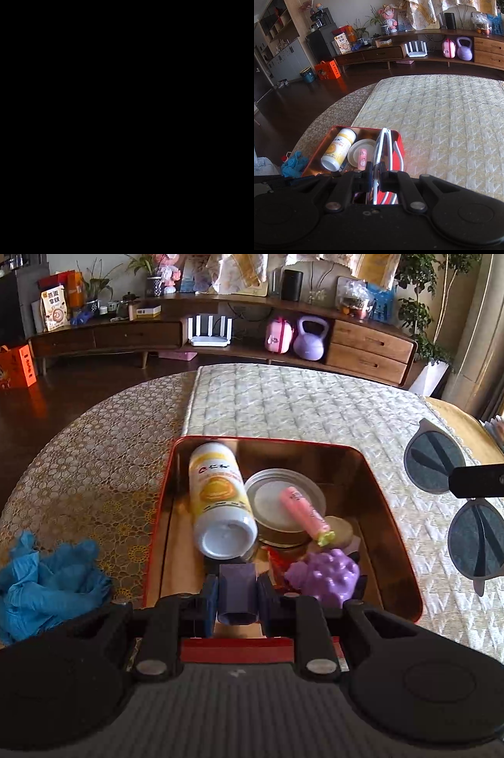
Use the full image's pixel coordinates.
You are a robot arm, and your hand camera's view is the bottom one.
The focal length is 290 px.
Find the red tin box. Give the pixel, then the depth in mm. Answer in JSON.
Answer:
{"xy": [401, 564], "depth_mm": 198}

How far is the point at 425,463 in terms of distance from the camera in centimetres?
16.0

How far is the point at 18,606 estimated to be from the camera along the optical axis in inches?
5.65

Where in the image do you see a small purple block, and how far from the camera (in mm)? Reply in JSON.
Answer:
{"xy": [236, 593], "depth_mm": 126}

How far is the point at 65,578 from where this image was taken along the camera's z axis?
17.9 cm

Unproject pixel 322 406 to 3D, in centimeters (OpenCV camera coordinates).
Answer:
(11.7, -16.3, 45.2)

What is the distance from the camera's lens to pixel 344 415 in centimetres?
44.5

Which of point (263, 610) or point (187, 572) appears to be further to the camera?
point (187, 572)

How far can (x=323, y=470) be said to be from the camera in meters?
0.291

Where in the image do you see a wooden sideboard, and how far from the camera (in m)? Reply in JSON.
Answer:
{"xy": [239, 340], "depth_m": 1.629}

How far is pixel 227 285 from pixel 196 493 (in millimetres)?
1742

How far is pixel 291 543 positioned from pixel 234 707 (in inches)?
7.59

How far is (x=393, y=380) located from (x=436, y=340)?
1.493 feet

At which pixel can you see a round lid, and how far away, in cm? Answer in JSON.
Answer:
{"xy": [275, 500], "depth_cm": 25.9}

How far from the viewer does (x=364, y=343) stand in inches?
53.65

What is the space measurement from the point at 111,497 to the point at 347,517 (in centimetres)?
24.6

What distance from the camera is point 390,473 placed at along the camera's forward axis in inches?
14.03

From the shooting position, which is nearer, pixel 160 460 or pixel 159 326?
pixel 160 460

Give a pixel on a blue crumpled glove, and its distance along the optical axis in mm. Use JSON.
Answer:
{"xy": [42, 588], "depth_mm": 159}

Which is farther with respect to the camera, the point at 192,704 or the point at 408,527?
the point at 408,527

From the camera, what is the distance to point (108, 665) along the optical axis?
0.054 metres

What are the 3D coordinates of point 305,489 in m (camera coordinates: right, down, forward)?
(0.051, -0.015, 0.270)

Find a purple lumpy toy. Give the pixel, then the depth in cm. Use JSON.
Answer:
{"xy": [326, 574], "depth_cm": 18.6}
